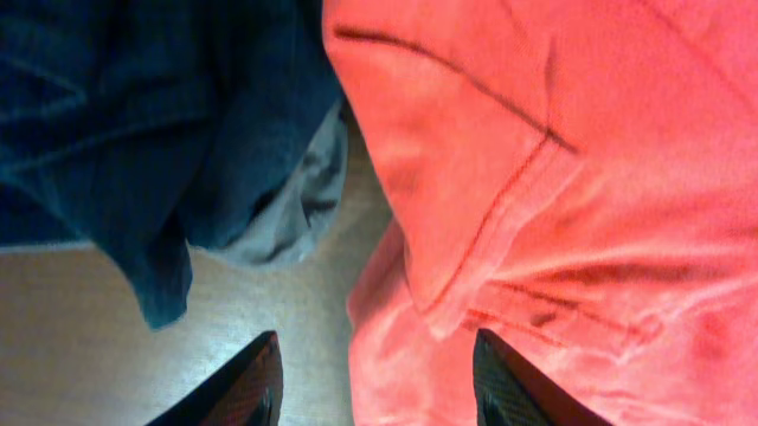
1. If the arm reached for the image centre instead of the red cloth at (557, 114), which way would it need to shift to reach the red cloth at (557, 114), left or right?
right
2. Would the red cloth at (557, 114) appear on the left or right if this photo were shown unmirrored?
right
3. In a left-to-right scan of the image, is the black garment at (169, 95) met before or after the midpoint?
before
